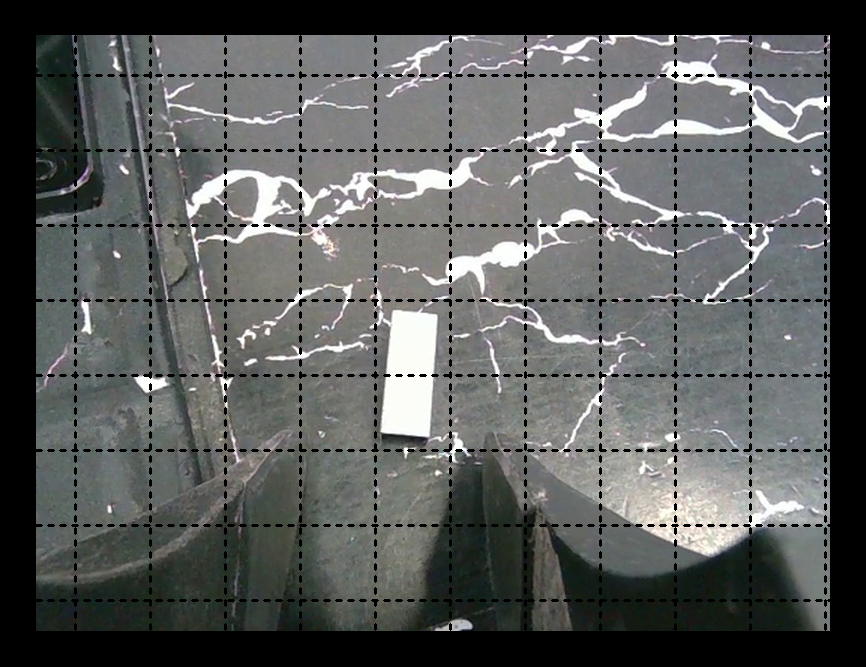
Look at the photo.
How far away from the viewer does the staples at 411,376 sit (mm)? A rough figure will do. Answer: About 157 mm
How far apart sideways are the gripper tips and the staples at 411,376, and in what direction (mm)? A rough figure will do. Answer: Right by 5 mm
